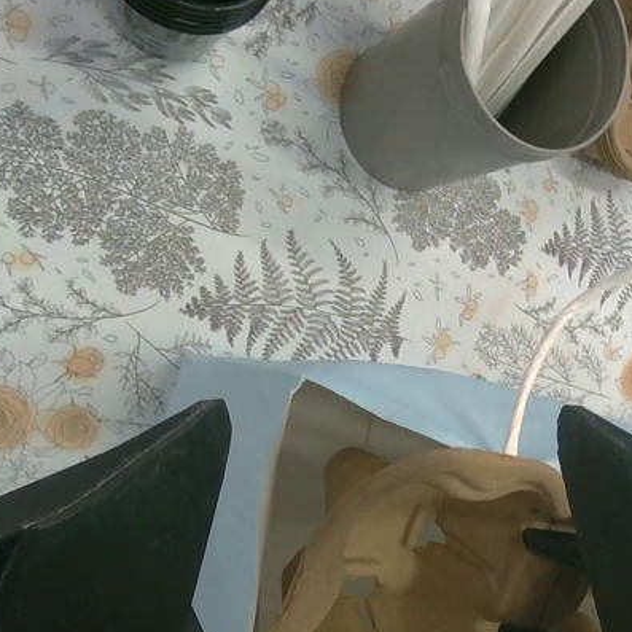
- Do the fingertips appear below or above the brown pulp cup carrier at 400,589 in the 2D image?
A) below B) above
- B)
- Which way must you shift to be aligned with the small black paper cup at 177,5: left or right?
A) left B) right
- A)
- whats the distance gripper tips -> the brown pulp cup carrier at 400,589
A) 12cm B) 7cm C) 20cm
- A)
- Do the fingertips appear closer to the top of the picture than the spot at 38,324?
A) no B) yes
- A)
